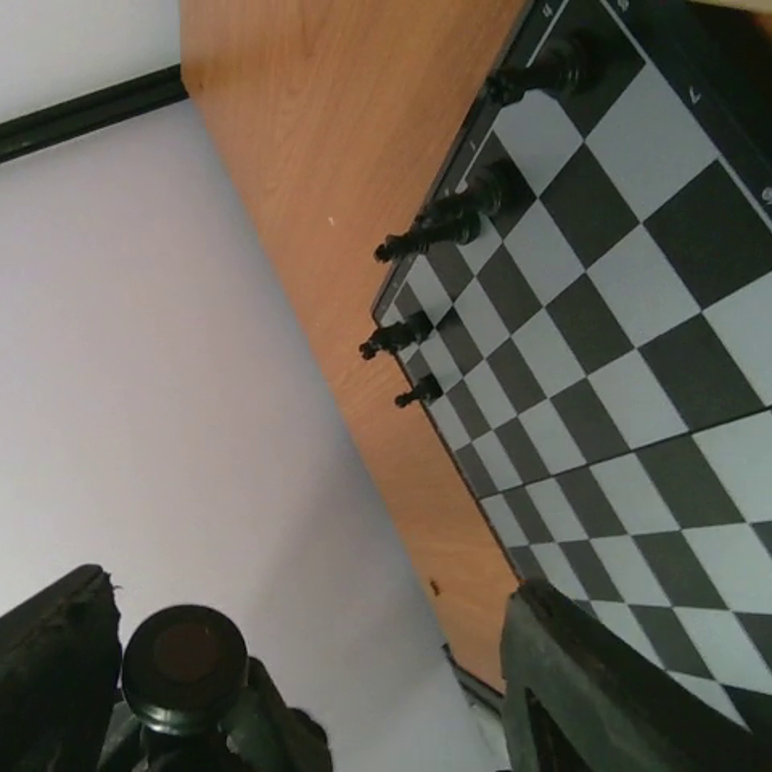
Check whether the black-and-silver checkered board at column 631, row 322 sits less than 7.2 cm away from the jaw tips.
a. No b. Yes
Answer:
a
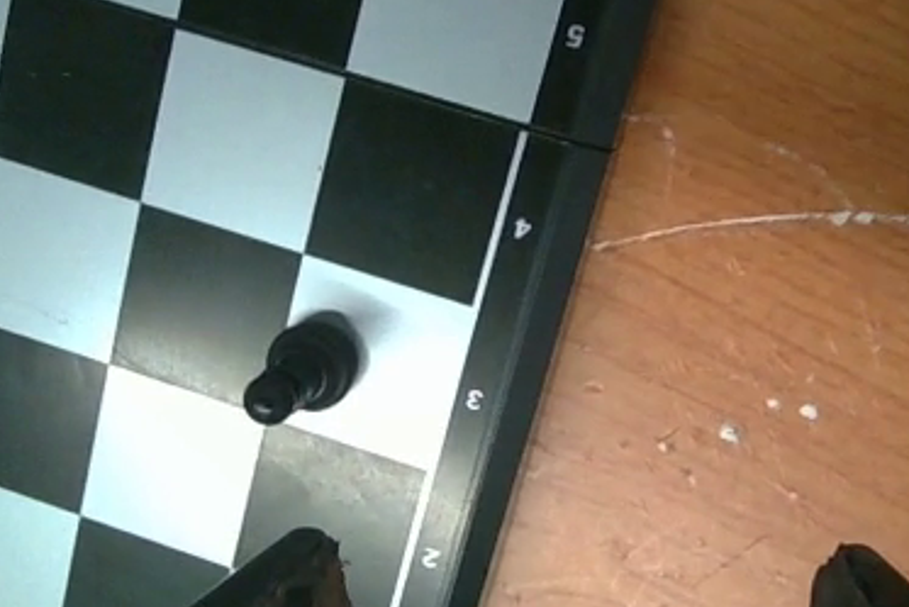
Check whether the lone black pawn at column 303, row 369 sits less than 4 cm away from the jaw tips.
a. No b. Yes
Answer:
a
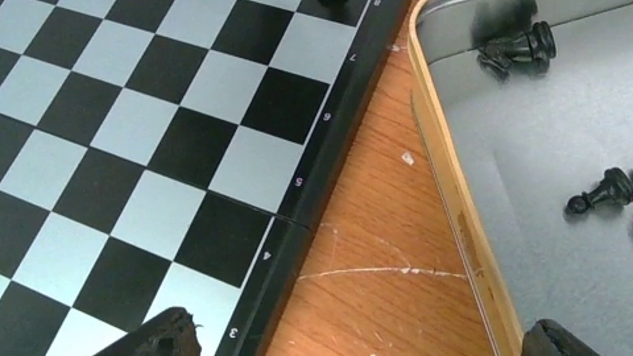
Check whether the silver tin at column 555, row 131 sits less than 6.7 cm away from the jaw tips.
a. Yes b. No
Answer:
b
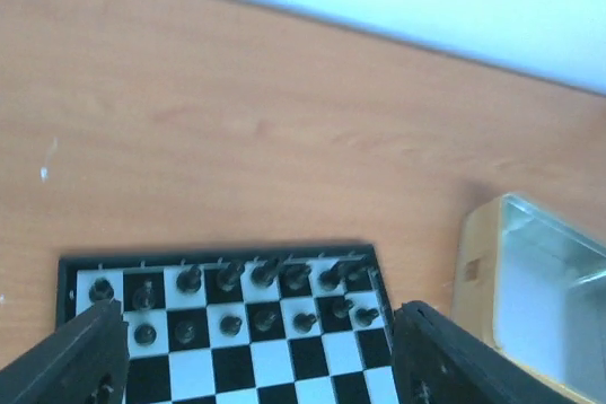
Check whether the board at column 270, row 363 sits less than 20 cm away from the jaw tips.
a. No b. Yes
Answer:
a
